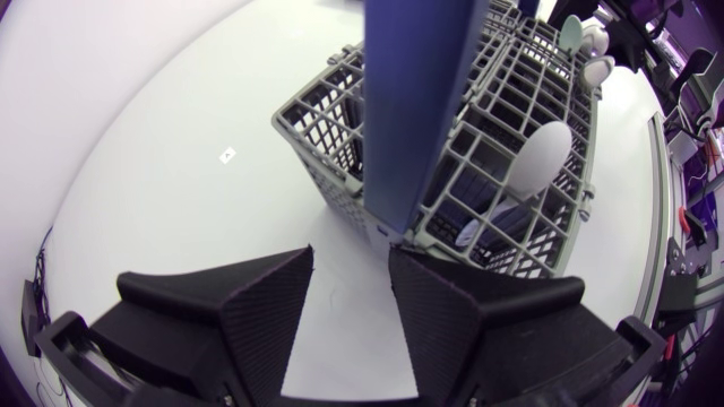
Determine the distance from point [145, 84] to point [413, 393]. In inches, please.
26.3 inches

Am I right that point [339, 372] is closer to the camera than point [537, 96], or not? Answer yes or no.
no

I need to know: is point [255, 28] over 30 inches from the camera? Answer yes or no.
no

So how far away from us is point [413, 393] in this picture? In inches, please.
5.8 inches

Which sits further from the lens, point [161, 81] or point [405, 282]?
point [161, 81]

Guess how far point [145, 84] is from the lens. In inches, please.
15.3 inches

